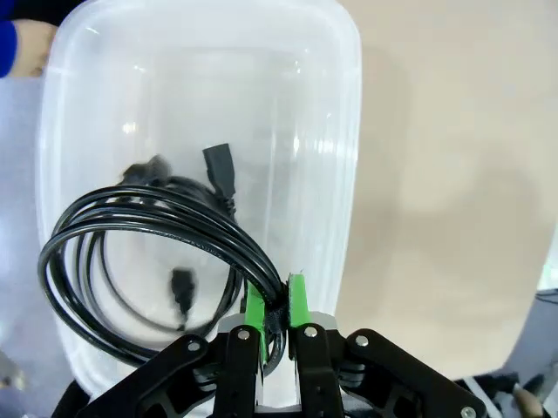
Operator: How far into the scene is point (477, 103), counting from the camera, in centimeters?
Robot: Roughly 28.8 cm.
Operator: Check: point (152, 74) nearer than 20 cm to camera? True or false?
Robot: False.
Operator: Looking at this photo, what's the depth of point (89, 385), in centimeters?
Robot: Roughly 21.6 cm.
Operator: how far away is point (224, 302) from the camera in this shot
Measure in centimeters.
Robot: Roughly 30.4 cm.
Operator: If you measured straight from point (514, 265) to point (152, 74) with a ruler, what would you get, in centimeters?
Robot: Roughly 49.0 cm.
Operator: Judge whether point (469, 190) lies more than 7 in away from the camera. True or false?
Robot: True.
